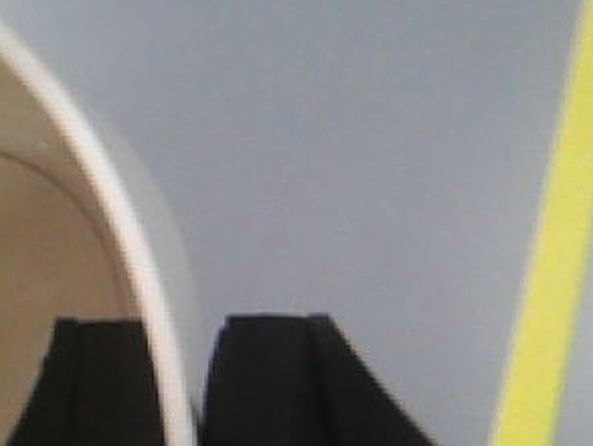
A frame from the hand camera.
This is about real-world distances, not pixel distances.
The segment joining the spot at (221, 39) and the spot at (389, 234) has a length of 0.324 meters.
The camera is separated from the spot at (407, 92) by 1.229 meters.
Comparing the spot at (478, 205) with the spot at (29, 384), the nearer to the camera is the spot at (29, 384).
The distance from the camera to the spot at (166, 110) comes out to 1.206 meters.
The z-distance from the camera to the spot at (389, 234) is 1.162 meters.
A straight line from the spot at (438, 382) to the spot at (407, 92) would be 0.348 meters long.
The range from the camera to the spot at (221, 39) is 1.246 meters.
